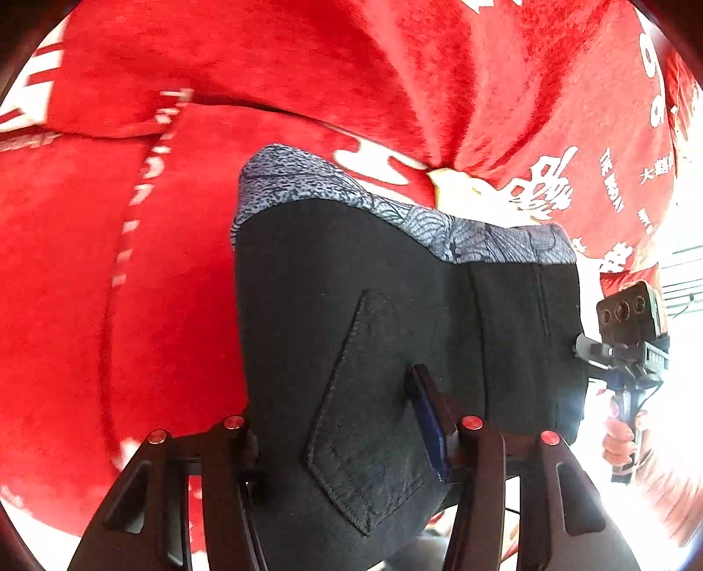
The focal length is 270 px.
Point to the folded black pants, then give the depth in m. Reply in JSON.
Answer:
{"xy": [395, 333], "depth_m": 0.123}

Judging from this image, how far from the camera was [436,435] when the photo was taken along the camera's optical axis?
77 millimetres

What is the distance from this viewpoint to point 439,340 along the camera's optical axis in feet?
0.490

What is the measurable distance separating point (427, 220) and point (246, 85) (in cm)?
21.4

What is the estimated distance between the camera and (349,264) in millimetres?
114

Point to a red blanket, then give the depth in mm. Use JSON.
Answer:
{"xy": [307, 66], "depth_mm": 174}

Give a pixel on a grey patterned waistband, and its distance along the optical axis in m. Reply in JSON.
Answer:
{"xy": [351, 197], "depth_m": 0.124}

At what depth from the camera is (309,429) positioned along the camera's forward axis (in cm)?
8.0

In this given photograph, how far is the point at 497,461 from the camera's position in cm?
5.4

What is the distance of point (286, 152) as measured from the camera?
115 millimetres

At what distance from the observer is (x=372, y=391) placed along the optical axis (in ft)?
0.340

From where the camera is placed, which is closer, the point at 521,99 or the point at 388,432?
the point at 388,432

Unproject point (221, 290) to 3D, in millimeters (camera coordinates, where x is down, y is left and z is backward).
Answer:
(-6, 108, -205)

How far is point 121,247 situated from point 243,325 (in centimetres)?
19.4

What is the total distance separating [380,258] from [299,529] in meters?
0.118

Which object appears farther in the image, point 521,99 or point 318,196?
point 521,99

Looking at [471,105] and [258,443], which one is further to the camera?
[471,105]

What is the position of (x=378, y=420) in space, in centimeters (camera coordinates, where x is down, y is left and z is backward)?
(4.9, -1.0, -10.1)

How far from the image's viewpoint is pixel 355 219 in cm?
12.4

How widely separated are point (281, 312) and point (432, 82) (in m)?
0.263
